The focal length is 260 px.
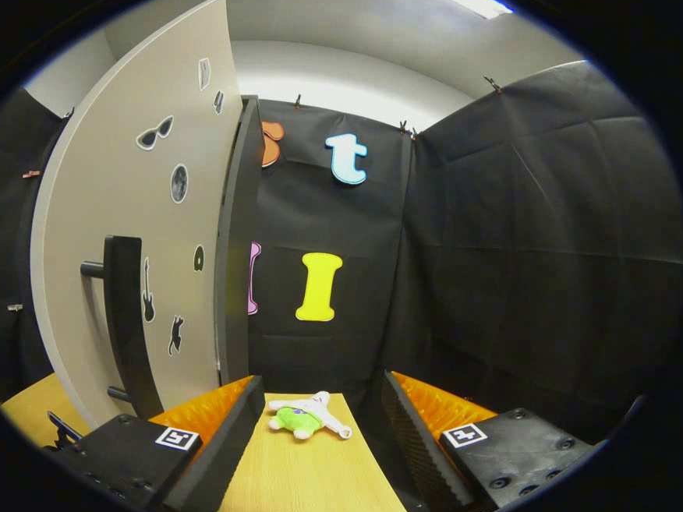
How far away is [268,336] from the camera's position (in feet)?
3.211

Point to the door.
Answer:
(133, 229)

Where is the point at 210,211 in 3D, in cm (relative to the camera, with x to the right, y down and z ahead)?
(-20.4, -8.2, 35.2)

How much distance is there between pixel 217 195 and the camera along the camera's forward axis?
0.375 meters

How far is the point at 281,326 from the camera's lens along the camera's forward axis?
3.270 feet

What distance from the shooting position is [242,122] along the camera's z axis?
0.406m

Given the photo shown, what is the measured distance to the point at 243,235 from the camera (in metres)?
0.550

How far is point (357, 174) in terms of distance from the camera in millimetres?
1076

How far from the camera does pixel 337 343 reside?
109.9 cm

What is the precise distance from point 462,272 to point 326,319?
0.617 meters

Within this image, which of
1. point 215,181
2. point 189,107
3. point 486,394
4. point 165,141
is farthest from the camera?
point 486,394

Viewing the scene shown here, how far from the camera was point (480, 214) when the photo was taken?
28.35 inches

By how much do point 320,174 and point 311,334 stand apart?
79.2 cm

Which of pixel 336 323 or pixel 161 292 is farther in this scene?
pixel 336 323

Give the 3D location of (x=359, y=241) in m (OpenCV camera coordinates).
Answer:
(0.082, -0.074, 1.107)

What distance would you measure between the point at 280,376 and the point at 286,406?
0.413m

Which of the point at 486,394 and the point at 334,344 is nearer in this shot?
the point at 486,394

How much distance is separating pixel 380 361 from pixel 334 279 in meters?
0.543
